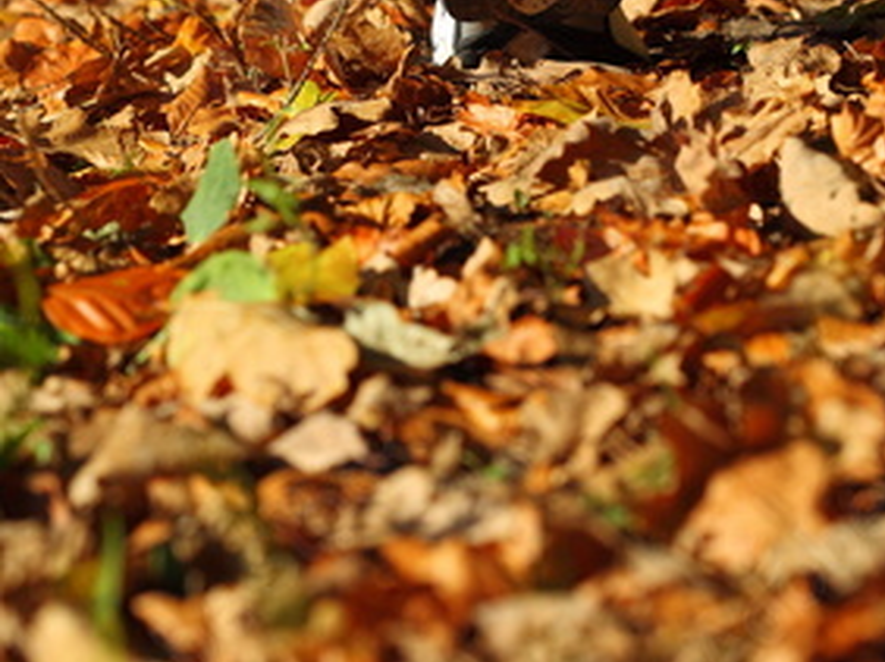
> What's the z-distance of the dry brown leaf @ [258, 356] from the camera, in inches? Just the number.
31.5
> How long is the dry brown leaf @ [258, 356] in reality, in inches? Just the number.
2.6
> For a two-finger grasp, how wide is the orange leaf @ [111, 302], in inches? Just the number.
1.0
